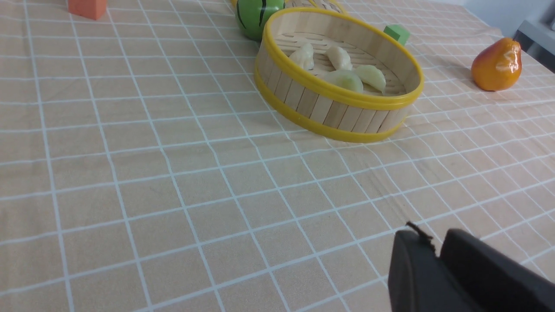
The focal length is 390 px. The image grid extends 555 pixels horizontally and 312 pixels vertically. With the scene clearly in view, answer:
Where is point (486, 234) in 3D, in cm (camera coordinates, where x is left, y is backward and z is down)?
(-24.3, -46.3, 8.7)

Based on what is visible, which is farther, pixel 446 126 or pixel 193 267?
pixel 446 126

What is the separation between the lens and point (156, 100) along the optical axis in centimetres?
45.2

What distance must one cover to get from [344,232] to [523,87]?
0.660m

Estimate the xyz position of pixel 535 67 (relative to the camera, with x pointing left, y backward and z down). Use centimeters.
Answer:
(-59.5, -91.8, -22.0)

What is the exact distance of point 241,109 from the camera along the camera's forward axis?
49.1cm

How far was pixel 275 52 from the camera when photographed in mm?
474

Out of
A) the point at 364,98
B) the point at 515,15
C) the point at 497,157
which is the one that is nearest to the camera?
the point at 364,98

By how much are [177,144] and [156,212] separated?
9.1 cm

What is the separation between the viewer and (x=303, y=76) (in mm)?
456

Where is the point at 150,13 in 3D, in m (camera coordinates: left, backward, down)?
(0.194, -0.589, -0.221)

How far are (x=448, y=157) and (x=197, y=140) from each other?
1.168ft

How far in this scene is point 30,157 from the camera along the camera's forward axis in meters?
0.347

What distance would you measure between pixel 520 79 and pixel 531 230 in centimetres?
49.0

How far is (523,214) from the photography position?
0.515 m

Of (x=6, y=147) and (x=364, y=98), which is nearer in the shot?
(x=6, y=147)

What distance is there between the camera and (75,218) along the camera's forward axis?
320 mm

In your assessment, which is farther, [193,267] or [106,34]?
[106,34]

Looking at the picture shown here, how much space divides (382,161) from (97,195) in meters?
0.334

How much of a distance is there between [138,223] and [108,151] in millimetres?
90

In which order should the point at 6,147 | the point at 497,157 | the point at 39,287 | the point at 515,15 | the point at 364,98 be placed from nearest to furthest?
1. the point at 39,287
2. the point at 6,147
3. the point at 364,98
4. the point at 497,157
5. the point at 515,15

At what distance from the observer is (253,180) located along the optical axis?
0.411m

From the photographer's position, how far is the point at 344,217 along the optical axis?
41.4 centimetres
